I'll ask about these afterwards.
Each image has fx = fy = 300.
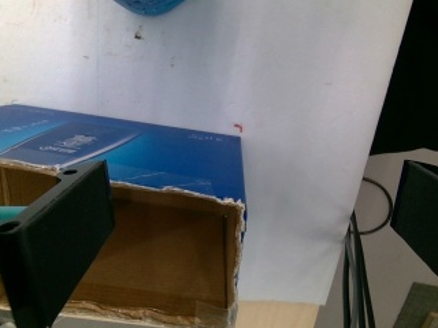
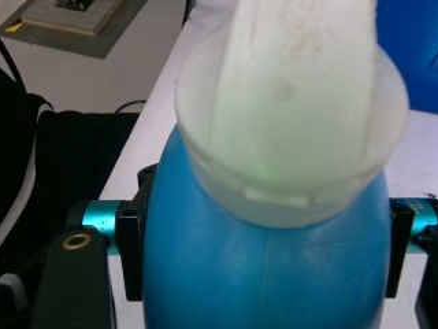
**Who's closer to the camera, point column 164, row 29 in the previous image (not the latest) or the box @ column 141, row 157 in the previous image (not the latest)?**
The box @ column 141, row 157 in the previous image (not the latest) is the nearer one.

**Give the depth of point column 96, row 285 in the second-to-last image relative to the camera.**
The depth is 8.7 in.

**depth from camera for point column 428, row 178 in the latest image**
Roughly 9.4 in.

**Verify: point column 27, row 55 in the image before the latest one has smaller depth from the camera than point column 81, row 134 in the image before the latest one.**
No

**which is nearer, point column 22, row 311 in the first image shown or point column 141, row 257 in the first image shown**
Pretty sure it's point column 22, row 311 in the first image shown.

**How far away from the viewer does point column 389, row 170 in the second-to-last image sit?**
38.0 in.

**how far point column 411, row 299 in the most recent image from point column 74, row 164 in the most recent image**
roughly 13.9 in

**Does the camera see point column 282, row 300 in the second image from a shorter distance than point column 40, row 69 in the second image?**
Yes

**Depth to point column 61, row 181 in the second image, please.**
Approximately 13.6 in.

